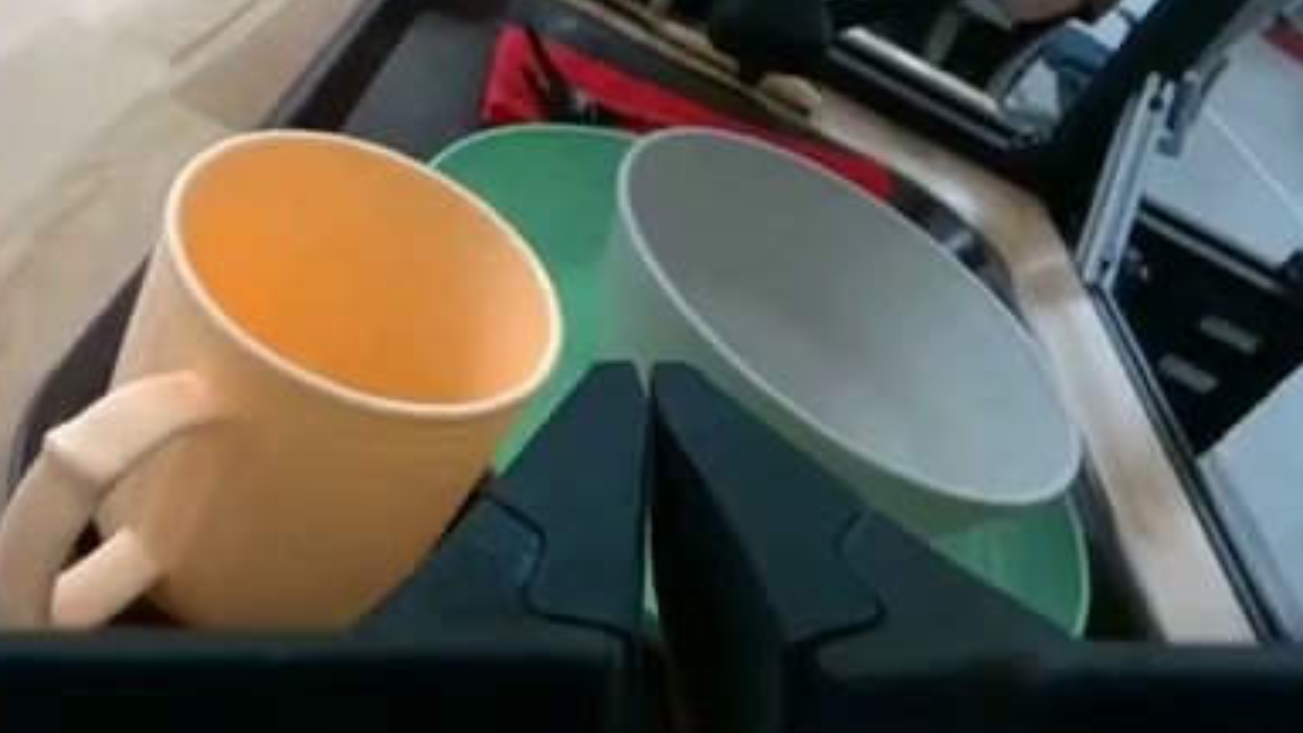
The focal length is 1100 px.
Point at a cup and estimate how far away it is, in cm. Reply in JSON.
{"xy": [778, 286], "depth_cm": 43.8}
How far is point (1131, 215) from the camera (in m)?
0.721
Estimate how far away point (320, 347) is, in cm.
29.3
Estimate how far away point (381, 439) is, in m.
0.213
